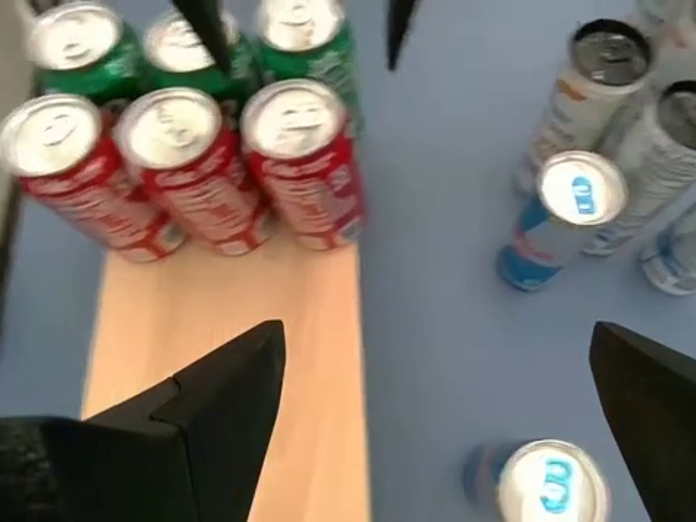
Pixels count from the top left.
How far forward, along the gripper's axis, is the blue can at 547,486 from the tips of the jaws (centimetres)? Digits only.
8.0

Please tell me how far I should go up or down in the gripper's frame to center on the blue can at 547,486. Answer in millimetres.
down 129

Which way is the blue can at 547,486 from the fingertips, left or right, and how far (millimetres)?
right 61

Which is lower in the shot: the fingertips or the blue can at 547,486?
the blue can at 547,486

